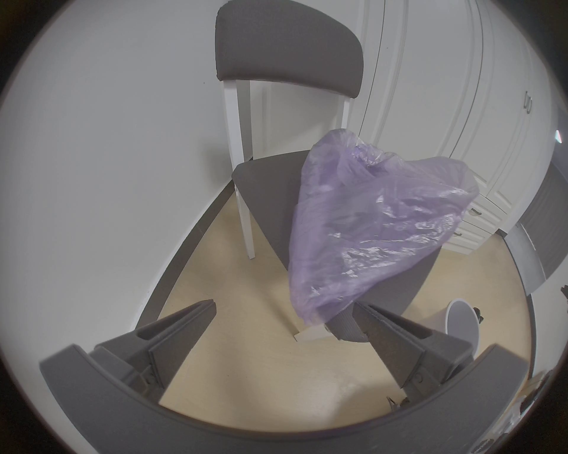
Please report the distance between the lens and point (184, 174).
about 521 mm
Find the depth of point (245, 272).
about 609 mm
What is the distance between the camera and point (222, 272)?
about 603 mm
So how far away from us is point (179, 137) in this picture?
about 439 mm
